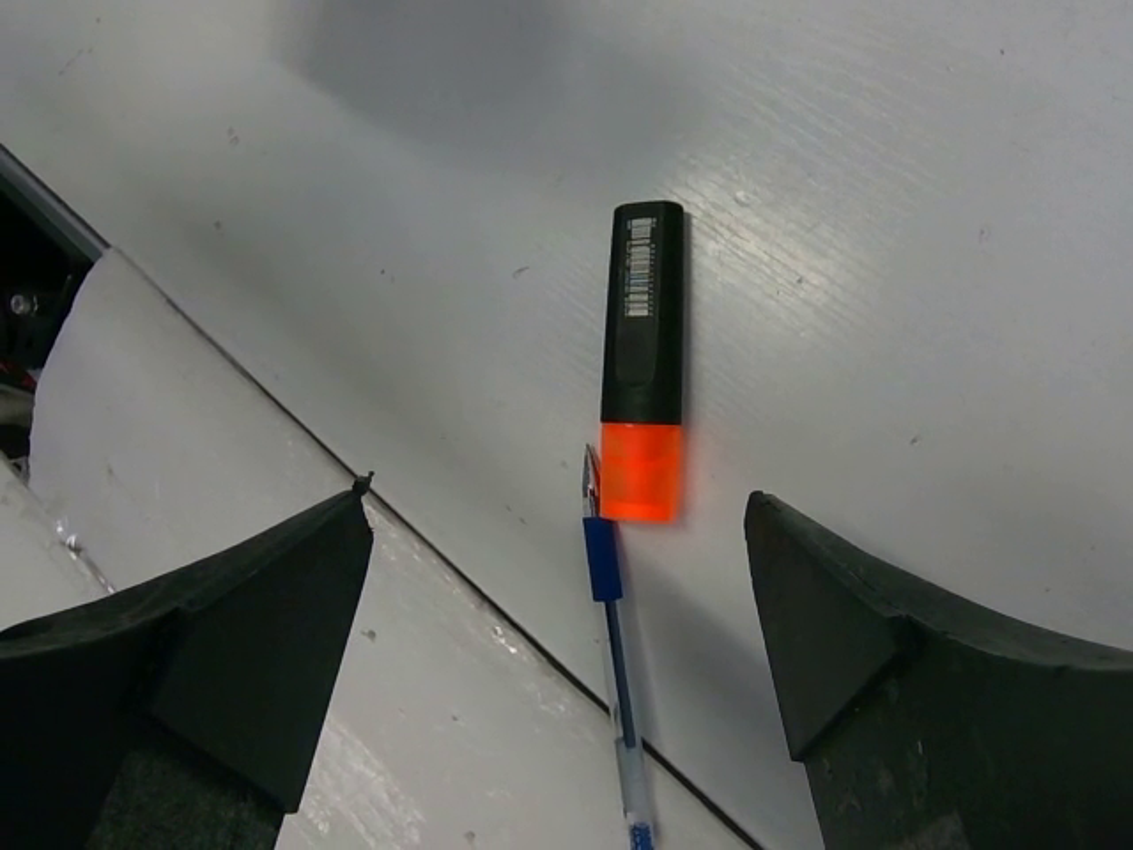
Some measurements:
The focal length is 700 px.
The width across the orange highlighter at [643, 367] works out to 26 millimetres.
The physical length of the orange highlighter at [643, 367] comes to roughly 103 millimetres.
